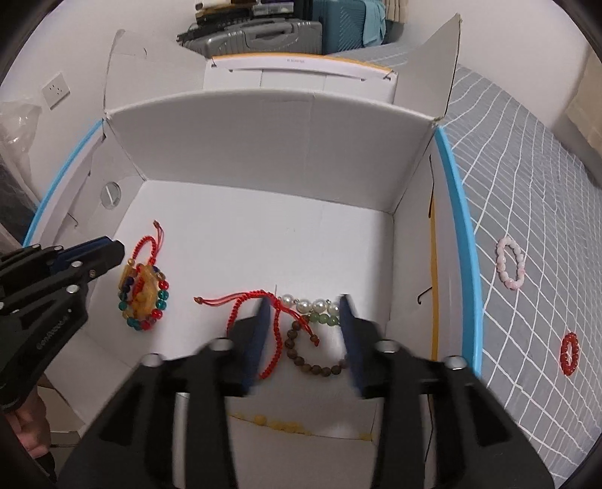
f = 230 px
Is point column 393, row 184 or is point column 262, row 206 the farther one from the camera?
point column 262, row 206
Find the depth of point column 458, row 333. Answer in meters.
roughly 0.079 meters
Along the viewing direction, how far away is point column 268, row 425, in meters?
roughly 0.142 meters
